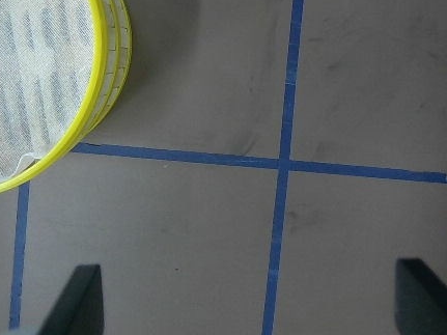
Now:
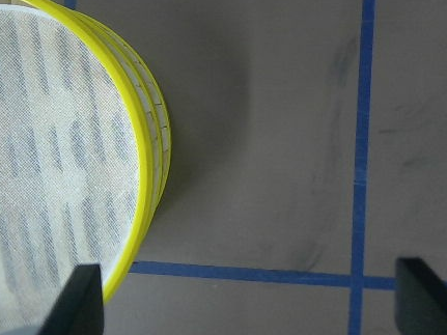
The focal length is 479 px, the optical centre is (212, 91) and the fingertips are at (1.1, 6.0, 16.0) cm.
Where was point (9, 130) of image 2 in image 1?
out of view
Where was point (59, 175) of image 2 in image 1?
[31, 53]
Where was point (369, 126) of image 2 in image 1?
[301, 34]
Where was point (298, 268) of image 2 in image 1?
[235, 152]
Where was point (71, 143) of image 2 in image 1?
[41, 26]
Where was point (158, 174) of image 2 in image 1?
[114, 59]
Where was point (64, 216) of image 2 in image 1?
[35, 86]
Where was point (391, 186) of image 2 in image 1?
[316, 86]
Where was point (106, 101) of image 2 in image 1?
out of view
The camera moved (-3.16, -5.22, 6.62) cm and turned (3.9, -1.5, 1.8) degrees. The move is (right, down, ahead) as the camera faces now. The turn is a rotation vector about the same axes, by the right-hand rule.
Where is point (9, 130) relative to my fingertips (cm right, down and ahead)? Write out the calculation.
Match in image 1: out of view, so can't triangulate
Depth by eye ≈ 29.9 cm
Right of the camera = (x - centre x) * depth / focal length = (9 - 212) * 29.9 / 479 = -12.7 cm
Down from the camera = (y - centre y) * depth / focal length = (130 - 91) * 29.9 / 479 = 2.4 cm
From the fingertips = (right, down, depth) - fingertips = (-12.7, 2.4, 29.9) - (1.1, 6.0, 16.0) = (-13.8, -3.6, 13.9) cm
If I closed now, would that point be between the fingertips? no
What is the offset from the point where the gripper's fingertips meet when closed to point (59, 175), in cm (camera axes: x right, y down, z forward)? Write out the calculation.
Match in image 1: (31, 53)
Lens distortion: small
Corrected for the turn = (31, 53) rotated by (-3.9, 1.5, -1.8) degrees = (45, 91)
Disparity in y = 91 - 175 = -84 px
Pixels from centre = 91 - 91 = 0 px
Depth = (focal length * move down - pixels from centre * move ahead) / disparity = (479 * (-5.22) - 0 * 6.62) / (-84) = (-2500.38 - 0) / (-84) = -2500.38 / (-84) = 29.8 cm
Right of the camera = (x - centre x) * depth / focal length = (59 - 212) * 29.8 / 479 = -9.5 cm
Down from the camera = (y - centre y) * depth / focal length = (175 - 91) * 29.8 / 479 = 5.2 cm
From the fingertips = (right, down, depth) - fingertips = (-9.5, 5.2, 29.8) - (1.1, 6.0, 16.0) = (-10.6, -0.8, 13.8) cm
If I closed now, would that point be between the fingertips? no
